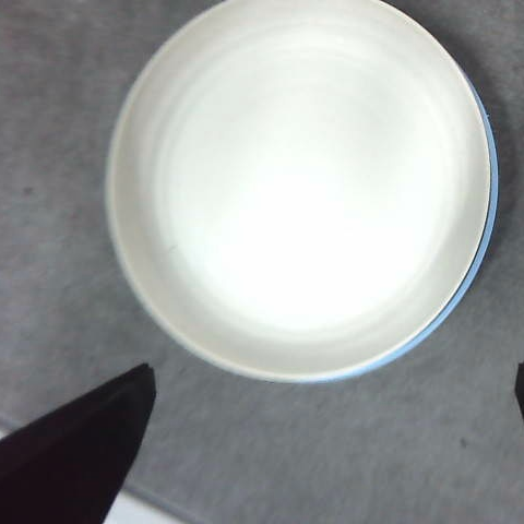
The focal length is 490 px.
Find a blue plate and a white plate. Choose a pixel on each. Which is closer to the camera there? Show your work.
Blue plate: at (489, 164), depth ≈ 23.9 cm
White plate: at (299, 180), depth ≈ 28.2 cm
Compare the depths: 23.9 < 28.2
Answer: blue plate
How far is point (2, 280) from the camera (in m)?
0.342
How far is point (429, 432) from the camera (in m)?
0.266
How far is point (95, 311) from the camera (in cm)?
32.2
